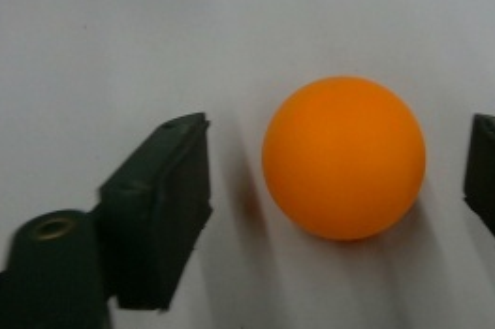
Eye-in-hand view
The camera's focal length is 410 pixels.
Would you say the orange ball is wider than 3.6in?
No
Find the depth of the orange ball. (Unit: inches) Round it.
3in
